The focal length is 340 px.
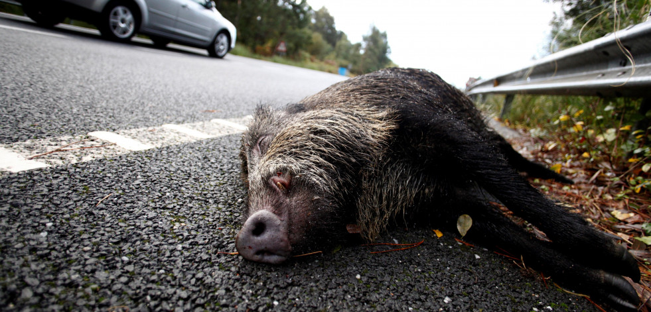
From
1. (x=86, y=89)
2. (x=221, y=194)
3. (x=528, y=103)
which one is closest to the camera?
(x=221, y=194)

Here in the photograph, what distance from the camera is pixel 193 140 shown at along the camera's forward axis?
283 centimetres

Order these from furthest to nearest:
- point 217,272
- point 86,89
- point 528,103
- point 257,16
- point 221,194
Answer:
point 257,16 → point 528,103 → point 86,89 → point 221,194 → point 217,272

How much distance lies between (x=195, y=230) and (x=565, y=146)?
4229 mm

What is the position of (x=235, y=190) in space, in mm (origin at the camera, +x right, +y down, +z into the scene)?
(-588, 225, 2182)

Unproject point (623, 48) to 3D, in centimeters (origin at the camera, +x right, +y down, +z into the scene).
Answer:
(224, -81, 252)

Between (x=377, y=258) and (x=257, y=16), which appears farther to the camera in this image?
(x=257, y=16)

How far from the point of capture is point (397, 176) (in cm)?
241

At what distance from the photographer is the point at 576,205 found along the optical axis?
269cm

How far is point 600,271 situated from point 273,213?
1.80 m

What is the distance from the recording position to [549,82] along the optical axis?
12.6 ft

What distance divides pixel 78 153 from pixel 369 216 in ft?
6.04

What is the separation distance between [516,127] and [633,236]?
438 cm

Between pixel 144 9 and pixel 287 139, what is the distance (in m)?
8.44

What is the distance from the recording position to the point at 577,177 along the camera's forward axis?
3.39m

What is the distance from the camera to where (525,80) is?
15.2 feet

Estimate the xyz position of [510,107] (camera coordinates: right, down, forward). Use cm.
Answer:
(360, -94, 652)

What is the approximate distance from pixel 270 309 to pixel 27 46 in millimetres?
6152

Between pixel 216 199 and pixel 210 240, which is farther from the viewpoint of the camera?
pixel 216 199

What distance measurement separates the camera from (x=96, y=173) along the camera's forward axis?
1.90 m

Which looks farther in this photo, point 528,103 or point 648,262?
point 528,103

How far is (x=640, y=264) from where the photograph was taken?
6.63ft

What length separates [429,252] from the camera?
1849 millimetres
